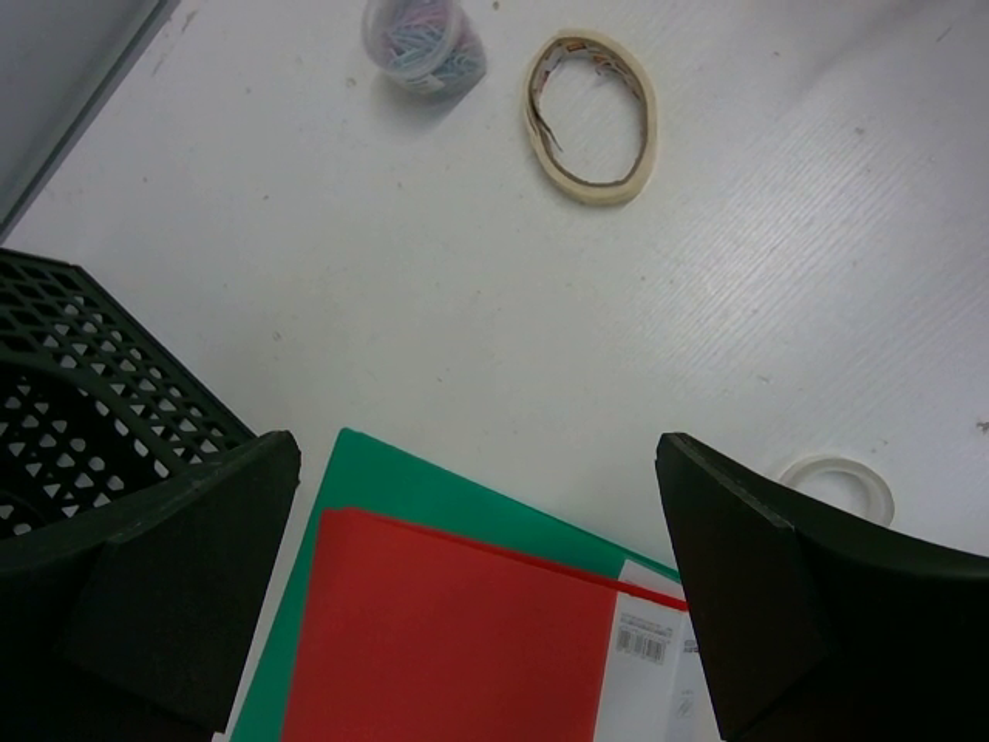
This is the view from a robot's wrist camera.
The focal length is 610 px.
In an image editor, if I drag the gripper horizontally until it overlaps the green folder at (376,478), which direction, left or right, do I drag? -> left
Were the green folder at (376,478) and the tape roll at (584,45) swapped, would the camera then see the green folder at (376,478) to the left or right of the tape roll? -> right
With a dark bar growing down from the image's top, would the tape roll stay uncovered longer than the red folder at (441,637)? -> no
Suppose the picture is drawn on a screen starting at its bottom row. Which shows up first, the green folder at (376,478) or the red folder at (441,637)? -> the red folder
